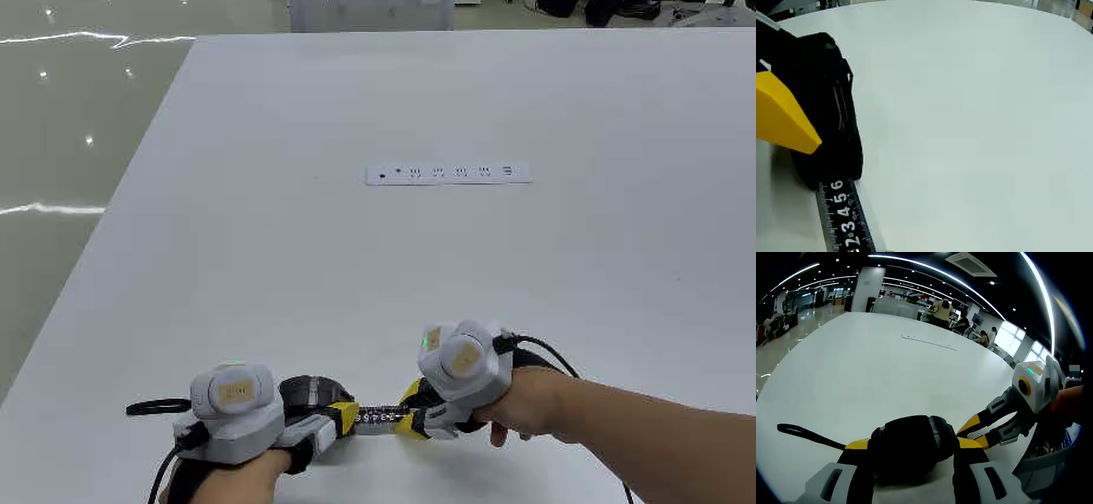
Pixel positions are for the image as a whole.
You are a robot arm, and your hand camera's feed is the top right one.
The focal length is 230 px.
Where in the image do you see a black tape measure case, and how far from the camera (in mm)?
(827, 111), 114 mm

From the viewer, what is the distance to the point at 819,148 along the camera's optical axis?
120 millimetres

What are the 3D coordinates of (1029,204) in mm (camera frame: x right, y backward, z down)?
(84, -156, 56)

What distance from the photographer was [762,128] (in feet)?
0.293

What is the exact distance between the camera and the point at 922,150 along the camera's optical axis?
0.177 meters

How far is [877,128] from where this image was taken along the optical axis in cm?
18.7

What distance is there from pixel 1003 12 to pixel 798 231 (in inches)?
24.51

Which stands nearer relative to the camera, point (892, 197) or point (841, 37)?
point (892, 197)

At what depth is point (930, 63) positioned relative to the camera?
0.272 metres

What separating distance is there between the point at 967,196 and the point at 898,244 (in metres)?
0.059

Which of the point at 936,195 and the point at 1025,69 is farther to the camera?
the point at 1025,69

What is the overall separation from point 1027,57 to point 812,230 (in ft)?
1.210

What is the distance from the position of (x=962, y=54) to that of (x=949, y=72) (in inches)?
2.29

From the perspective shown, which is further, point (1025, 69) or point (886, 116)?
point (1025, 69)

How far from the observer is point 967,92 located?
0.240 meters

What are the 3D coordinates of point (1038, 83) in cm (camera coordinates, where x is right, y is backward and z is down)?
(15.8, -28.3, -5.9)

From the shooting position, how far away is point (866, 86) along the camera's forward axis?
22.6 cm

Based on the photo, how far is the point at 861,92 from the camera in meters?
0.218
